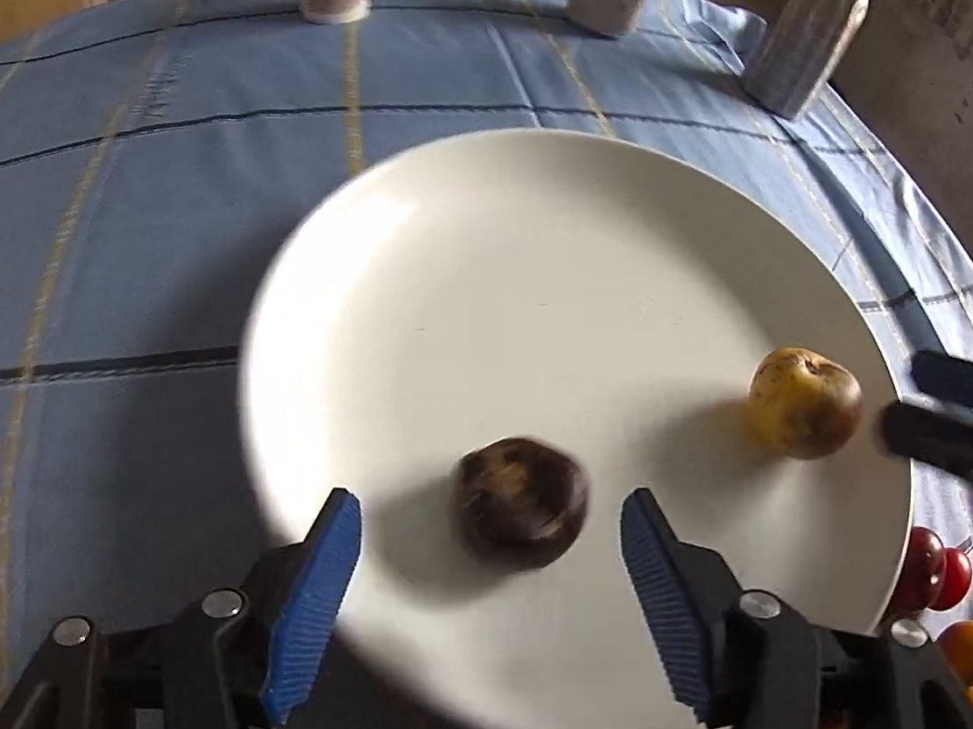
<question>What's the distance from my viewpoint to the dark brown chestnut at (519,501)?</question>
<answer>It's about 0.145m away.</answer>
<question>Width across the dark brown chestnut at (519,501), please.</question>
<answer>It's about 0.039m across.</answer>
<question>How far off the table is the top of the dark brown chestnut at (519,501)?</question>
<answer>It reaches 0.038m.</answer>
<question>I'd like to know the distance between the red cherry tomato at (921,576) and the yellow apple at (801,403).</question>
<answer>About 0.105m, straight-line.</answer>
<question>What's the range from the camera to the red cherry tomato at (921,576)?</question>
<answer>About 0.159m.</answer>
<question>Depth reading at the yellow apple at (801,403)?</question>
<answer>The camera is 0.164m from the yellow apple at (801,403).</answer>
